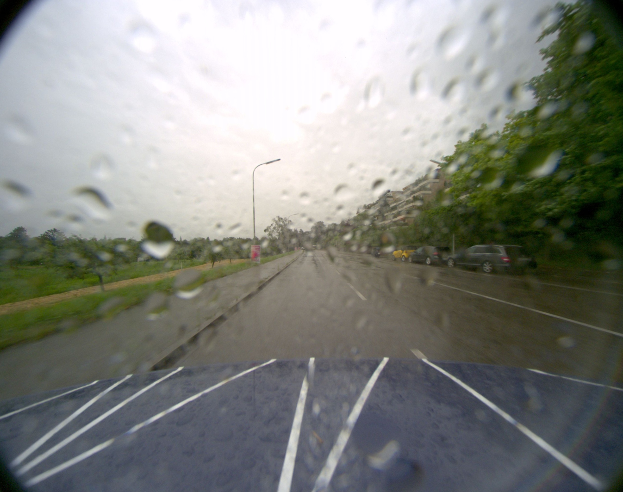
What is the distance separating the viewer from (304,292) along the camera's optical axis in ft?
26.2

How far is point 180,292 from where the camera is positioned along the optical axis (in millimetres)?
7291

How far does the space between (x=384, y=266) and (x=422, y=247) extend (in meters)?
10.5

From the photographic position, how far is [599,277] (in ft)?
30.2

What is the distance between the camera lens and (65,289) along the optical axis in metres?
25.0

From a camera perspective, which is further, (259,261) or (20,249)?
(20,249)

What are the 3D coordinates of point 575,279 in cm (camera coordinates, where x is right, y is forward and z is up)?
(1127, 938, -132)

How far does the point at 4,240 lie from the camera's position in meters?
60.5

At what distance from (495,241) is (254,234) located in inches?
821

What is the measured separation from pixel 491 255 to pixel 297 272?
10732 millimetres

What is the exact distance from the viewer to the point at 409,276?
1108 cm

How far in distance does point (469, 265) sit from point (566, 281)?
147 inches

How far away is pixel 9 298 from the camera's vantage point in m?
21.4

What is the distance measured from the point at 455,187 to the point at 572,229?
8894 mm

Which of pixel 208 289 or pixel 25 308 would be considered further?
pixel 25 308

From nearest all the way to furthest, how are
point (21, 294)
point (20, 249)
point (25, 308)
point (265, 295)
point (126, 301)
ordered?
point (126, 301) < point (265, 295) < point (25, 308) < point (21, 294) < point (20, 249)

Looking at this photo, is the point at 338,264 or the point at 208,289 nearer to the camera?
the point at 208,289

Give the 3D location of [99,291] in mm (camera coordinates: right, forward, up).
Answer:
(-20650, 21145, -4119)

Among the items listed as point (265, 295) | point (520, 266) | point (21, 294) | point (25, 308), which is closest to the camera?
point (265, 295)

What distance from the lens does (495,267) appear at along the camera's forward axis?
35.3 ft

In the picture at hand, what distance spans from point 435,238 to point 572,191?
1378cm

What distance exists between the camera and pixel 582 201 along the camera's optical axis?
314 inches

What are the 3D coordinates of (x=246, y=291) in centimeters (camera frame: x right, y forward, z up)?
(-246, 806, -159)
